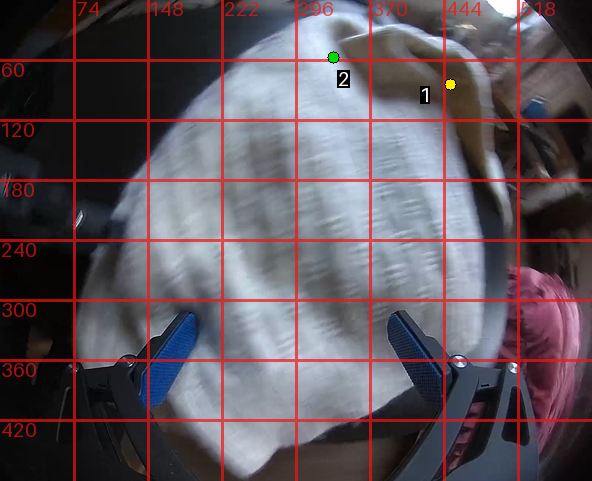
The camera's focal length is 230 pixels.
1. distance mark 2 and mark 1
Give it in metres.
approx. 0.118 m
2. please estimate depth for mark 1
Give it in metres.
approx. 0.135 m
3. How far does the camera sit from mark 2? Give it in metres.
approx. 0.142 m
